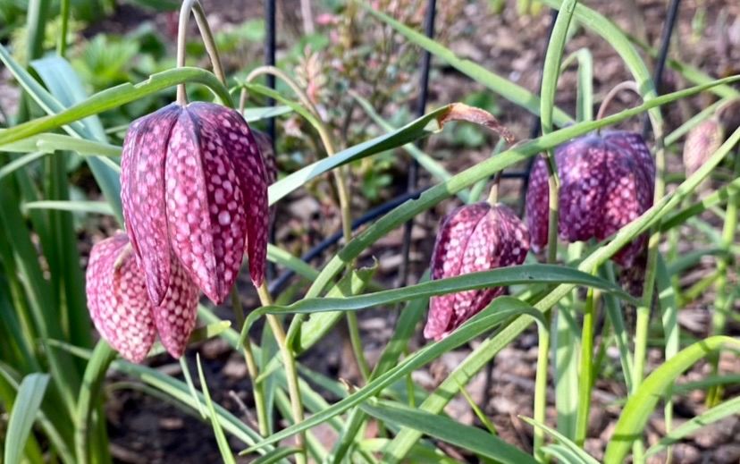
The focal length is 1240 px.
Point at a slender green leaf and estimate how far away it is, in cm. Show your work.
Pixel: (444, 289)
Opposite edges: (248, 316), (632, 297)
Apparent size = √((632 − 248)² + (316 − 297)²) = 384 px
Physical size ≈ 8.1 cm
Distance = focal length × physical size / apparent size = 1240 × 8.1 / 384 = 26.2 cm
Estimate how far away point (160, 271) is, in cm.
25.8
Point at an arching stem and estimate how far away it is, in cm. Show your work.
Pixel: (341, 198)
Opposite edges: (274, 66), (368, 375)
Apparent size = √((368 − 274)² + (375 − 66)²) = 323 px
Physical size ≈ 8.2 cm
Distance = focal length × physical size / apparent size = 1240 × 8.2 / 323 = 31.5 cm
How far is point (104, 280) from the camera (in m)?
0.296
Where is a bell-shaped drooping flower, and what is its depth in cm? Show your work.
Pixel: (194, 198)
Opposite edges: (181, 106), (214, 301)
Apparent size = √((214 − 181)² + (301 − 106)²) = 198 px
Physical size ≈ 4.0 cm
Distance = focal length × physical size / apparent size = 1240 × 4.0 / 198 = 25.1 cm
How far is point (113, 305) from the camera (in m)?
0.297
